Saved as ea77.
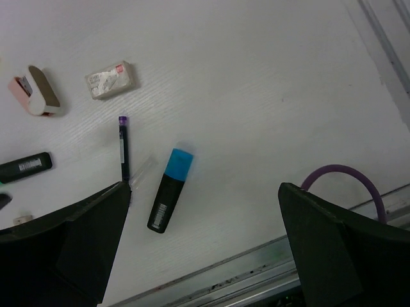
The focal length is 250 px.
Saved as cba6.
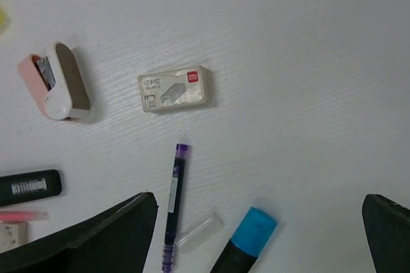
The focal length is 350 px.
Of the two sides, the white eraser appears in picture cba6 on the left.
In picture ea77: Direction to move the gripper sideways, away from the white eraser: right.
